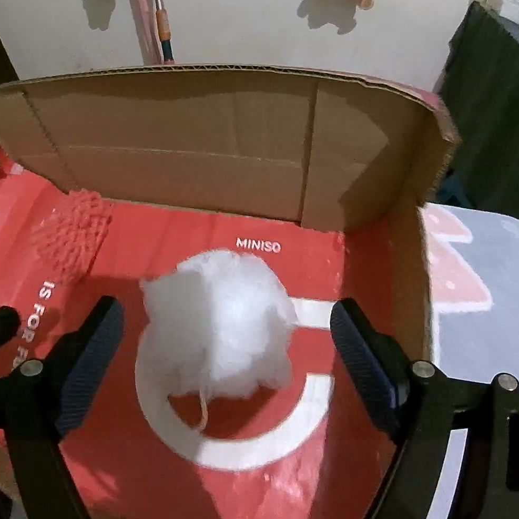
Q: So how far away from us is the white fluffy ball at (223, 318) in this picture? Tell me briefly.
A: The depth of the white fluffy ball at (223, 318) is 16.5 cm.
Q: Looking at the white fluffy ball at (223, 318), how wide is it? Tell me briefly.
A: In reality, the white fluffy ball at (223, 318) is 8.4 cm wide.
